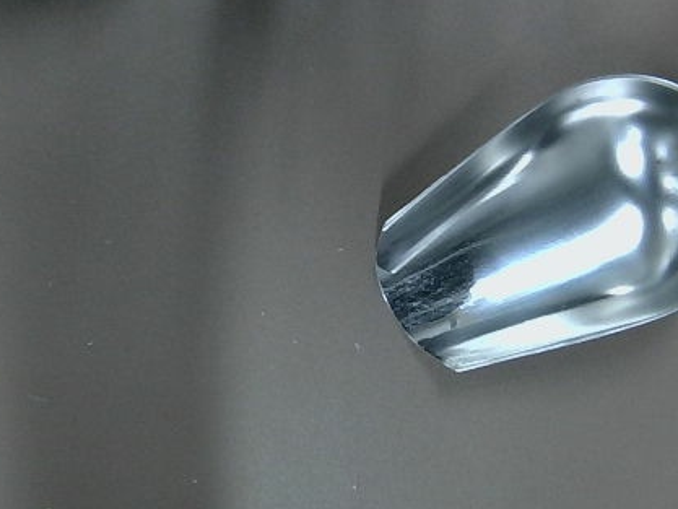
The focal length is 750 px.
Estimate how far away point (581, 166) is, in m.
0.312
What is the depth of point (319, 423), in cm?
33.1
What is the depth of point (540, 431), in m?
0.337
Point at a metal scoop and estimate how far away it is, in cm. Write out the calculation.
Location: (599, 213)
Edges: (606, 79), (677, 309)
Apparent size = √((677 − 606)² + (309 − 79)²) = 241 px
Physical size ≈ 9.8 cm
Depth = focal length × physical size ÷ apparent size = 750 × 9.8 ÷ 241 = 30.5 cm
